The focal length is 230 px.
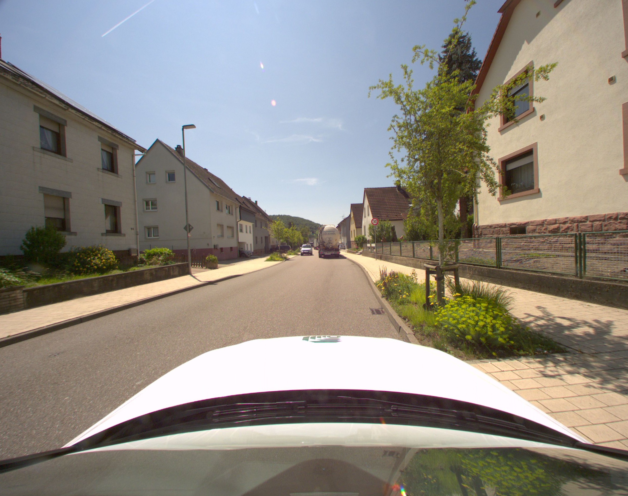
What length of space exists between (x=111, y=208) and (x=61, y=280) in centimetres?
713

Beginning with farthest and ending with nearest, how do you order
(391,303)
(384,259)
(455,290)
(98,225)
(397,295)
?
(384,259) > (98,225) > (397,295) > (391,303) > (455,290)

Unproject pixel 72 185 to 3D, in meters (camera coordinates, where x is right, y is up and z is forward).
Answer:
(-10.51, 2.57, 10.02)

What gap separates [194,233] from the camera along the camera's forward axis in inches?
921

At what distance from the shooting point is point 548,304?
14.9 ft

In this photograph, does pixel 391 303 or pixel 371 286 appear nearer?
pixel 391 303

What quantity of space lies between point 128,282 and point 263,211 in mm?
49306

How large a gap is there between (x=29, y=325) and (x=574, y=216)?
44.6 feet

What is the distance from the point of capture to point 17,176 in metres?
8.26

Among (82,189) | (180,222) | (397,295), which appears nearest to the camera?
(397,295)

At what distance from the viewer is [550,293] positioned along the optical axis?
5.13 m

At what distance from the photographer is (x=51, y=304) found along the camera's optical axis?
625 centimetres

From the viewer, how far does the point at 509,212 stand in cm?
945

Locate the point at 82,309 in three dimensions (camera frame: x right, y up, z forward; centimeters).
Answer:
(-557, -147, 555)

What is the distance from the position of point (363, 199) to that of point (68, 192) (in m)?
31.8

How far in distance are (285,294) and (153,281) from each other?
6.80 metres

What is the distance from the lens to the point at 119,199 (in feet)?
40.8

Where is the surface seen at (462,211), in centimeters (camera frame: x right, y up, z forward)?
(1256, 300, 2045)

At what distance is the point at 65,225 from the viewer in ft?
32.8

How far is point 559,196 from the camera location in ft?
24.5

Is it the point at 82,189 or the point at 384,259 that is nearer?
the point at 82,189

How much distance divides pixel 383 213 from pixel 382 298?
26.6 metres

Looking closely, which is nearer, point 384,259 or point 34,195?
point 34,195
